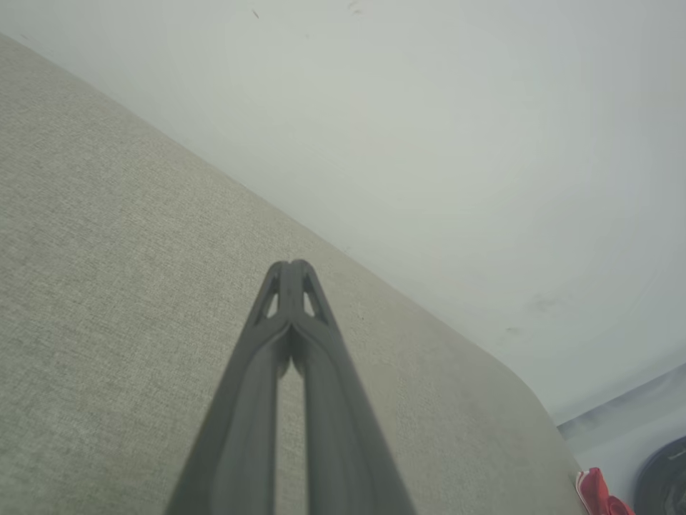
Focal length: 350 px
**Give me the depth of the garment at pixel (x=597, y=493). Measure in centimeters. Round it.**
49 cm

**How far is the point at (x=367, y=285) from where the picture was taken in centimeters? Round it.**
46 cm

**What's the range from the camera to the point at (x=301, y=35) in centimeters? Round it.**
49 cm

